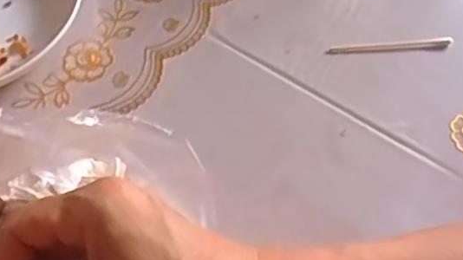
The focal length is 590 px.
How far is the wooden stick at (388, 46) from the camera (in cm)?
43.3
